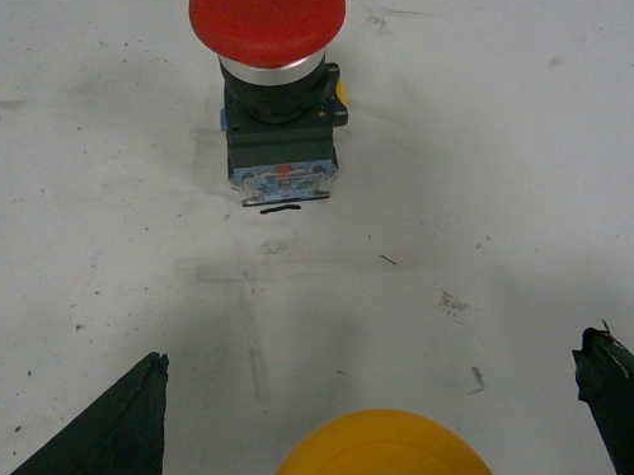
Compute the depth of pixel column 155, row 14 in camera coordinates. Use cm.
22.4 cm.
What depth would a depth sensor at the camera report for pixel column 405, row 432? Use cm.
7.7 cm.
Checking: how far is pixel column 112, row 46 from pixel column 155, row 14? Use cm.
2.5 cm.
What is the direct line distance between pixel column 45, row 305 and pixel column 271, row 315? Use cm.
7.5 cm.
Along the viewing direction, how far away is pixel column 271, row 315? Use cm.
16.5 cm.
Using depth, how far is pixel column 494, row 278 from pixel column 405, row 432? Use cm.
10.7 cm.
